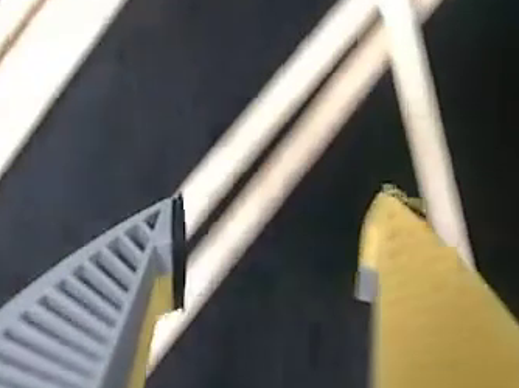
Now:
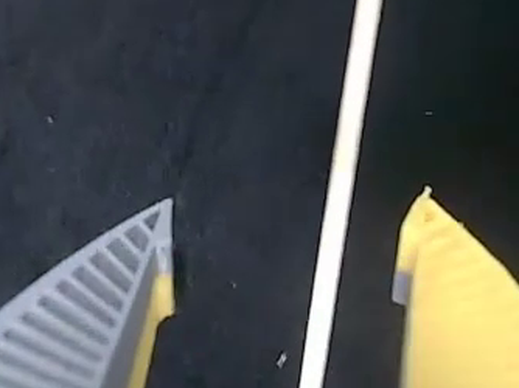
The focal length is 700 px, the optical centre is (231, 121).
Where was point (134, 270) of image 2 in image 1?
on the gripper
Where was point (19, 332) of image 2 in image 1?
on the gripper
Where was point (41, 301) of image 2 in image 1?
on the gripper
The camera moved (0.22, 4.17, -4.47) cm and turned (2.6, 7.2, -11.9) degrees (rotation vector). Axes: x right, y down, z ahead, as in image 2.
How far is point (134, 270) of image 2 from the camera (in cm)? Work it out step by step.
Same point in image 1: it moves with the camera, so can't triangulate
Estimated depth ≈ 11.3 cm
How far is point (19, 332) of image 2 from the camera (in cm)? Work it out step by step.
Same point in image 1: it moves with the camera, so can't triangulate
Estimated depth ≈ 9.6 cm
